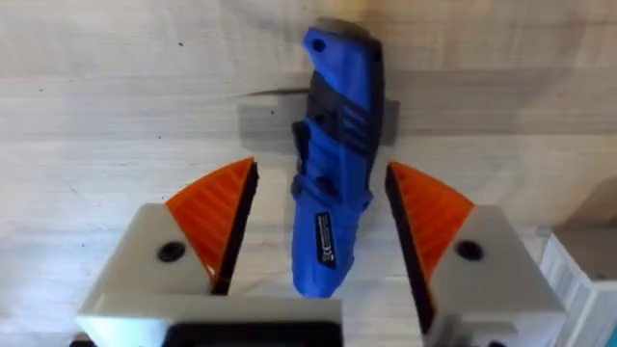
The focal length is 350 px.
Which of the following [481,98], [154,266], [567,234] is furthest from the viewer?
[567,234]

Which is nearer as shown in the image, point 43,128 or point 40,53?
point 40,53

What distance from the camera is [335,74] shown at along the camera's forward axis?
189 mm

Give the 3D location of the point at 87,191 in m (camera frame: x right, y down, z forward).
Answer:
(-0.177, 0.018, 0.278)

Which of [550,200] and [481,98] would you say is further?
[550,200]

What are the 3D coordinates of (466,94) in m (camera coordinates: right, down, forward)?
(0.100, -0.048, 0.229)

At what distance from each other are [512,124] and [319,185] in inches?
5.44

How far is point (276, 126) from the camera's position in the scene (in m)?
0.244

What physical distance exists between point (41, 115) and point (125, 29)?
9.3 cm

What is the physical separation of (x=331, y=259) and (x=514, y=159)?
0.490 feet

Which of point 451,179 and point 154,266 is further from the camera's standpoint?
point 451,179

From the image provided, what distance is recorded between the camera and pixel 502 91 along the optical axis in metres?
0.228

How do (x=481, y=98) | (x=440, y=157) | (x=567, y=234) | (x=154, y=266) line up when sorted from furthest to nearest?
(x=567, y=234) → (x=440, y=157) → (x=481, y=98) → (x=154, y=266)

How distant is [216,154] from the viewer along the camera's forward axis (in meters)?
0.257

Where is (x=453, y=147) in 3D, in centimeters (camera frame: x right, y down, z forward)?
(9.9, -1.5, 24.9)

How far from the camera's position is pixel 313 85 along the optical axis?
203mm

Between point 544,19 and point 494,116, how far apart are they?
62 mm

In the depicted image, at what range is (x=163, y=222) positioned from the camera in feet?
0.532

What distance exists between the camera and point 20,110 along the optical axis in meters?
0.243

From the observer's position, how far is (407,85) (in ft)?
0.745

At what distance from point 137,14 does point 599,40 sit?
0.275 m

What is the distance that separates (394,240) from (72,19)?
273mm

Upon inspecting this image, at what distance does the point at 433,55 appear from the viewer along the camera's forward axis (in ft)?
0.712
